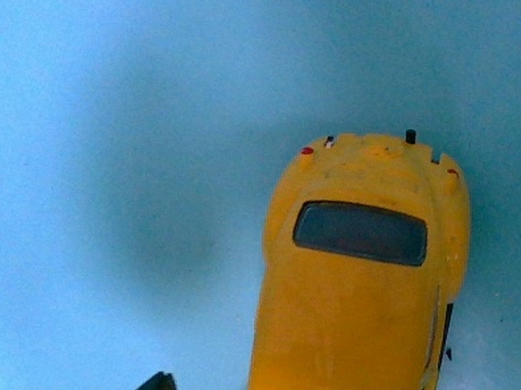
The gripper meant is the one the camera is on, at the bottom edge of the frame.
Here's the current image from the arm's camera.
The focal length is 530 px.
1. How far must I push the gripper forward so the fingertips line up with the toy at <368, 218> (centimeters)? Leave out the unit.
1.5
